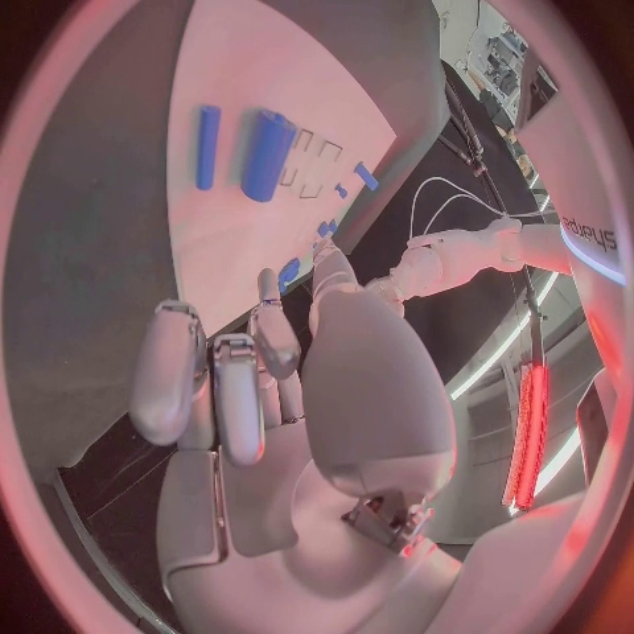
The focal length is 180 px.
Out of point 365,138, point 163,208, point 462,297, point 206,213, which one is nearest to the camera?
point 163,208

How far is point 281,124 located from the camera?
0.333 feet

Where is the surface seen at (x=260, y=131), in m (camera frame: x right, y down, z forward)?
(-0.037, -0.111, 0.104)

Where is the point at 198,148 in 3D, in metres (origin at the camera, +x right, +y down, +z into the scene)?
(-0.075, -0.090, 0.086)

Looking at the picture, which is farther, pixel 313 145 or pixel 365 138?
pixel 365 138

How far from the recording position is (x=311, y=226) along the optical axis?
0.328 metres

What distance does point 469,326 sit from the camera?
841mm

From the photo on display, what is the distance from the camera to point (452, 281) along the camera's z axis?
1.086 ft

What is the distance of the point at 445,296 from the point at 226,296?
111.3 centimetres

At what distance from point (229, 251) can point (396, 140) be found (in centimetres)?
38.1

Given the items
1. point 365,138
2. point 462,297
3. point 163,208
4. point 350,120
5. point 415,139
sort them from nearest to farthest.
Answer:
1. point 163,208
2. point 350,120
3. point 365,138
4. point 415,139
5. point 462,297

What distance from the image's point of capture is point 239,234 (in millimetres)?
201

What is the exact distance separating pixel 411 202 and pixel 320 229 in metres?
0.557

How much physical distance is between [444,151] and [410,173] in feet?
0.578

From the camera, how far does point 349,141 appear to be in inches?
8.02

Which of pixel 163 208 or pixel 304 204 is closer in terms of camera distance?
pixel 163 208

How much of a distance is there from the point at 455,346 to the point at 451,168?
2.785ft

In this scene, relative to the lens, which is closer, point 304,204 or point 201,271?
point 201,271

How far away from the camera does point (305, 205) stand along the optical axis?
259 millimetres

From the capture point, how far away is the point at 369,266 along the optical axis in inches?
33.52

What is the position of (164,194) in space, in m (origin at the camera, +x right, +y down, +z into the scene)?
(-0.111, -0.074, 0.097)

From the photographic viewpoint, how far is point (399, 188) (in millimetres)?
632

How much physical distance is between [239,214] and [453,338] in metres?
1.245
